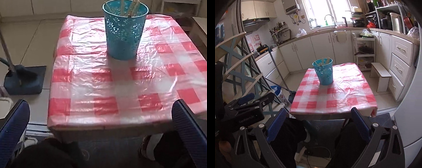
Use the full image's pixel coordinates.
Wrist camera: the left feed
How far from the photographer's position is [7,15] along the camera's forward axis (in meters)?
1.47

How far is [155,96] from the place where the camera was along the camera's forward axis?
0.46 m

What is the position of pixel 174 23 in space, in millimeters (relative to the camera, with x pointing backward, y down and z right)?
(-704, -256, 316)

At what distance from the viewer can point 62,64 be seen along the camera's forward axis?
1.742ft

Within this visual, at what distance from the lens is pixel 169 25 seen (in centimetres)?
69.4

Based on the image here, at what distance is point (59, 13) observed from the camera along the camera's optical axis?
4.941 feet

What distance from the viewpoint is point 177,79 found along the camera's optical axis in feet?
1.63

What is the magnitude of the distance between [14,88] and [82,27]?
21.85 inches

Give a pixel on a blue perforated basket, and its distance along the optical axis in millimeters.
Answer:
(125, 31), 471 millimeters

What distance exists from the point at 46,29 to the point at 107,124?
50.24 inches

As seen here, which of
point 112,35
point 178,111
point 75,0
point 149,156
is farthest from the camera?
point 75,0

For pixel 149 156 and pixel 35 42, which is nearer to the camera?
pixel 149 156

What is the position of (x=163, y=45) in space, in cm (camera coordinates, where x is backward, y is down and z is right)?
(-61.0, -13.7, 22.0)

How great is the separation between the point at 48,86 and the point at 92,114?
0.67 meters

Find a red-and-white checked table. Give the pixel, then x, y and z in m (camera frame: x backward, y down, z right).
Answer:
(129, 91), at (-0.469, 0.022, 0.069)

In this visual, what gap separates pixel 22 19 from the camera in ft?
4.97

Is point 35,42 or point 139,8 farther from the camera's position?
point 35,42

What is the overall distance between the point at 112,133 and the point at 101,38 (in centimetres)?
35.8

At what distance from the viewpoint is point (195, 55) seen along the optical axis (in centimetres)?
56.8
